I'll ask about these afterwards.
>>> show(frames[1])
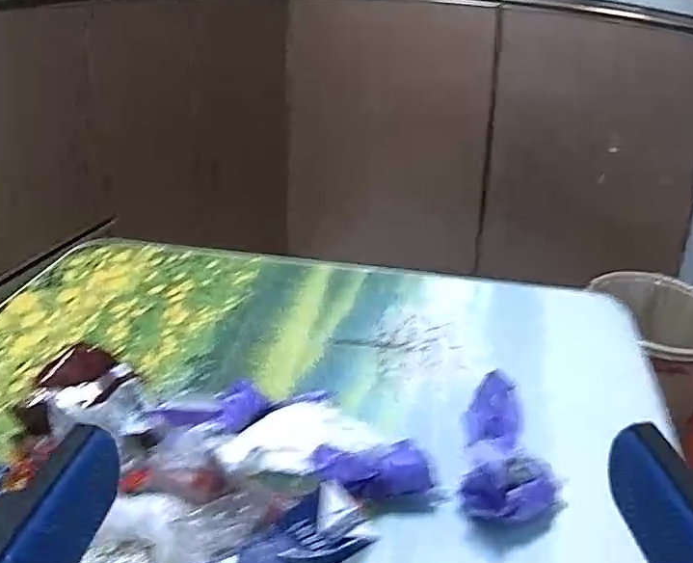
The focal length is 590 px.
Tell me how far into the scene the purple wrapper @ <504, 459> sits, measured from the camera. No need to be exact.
12 inches.
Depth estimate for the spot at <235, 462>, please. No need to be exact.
13 inches.
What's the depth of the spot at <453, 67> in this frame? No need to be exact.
44 inches.
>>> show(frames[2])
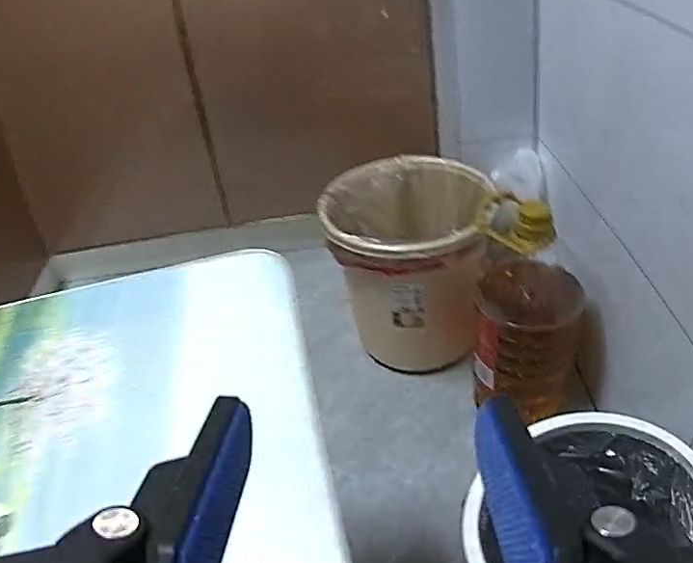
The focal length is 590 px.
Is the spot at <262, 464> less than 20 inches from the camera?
Yes.
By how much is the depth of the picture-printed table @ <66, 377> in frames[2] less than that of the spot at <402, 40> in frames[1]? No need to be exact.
29 inches.
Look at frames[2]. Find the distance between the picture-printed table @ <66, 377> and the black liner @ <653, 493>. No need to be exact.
22 inches.
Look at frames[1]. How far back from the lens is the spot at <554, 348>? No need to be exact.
18 inches.
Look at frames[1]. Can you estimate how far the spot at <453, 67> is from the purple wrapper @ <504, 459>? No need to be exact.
39 inches.
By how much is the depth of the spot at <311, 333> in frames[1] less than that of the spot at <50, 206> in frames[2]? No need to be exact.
28 inches.
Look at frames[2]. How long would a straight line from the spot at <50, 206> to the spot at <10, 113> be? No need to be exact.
9 inches.
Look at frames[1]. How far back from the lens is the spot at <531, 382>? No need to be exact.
17 inches.
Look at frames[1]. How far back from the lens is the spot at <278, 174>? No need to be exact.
51 inches.
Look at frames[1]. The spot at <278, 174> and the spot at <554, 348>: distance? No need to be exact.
37 inches.
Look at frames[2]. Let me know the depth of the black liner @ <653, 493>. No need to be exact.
21 inches.
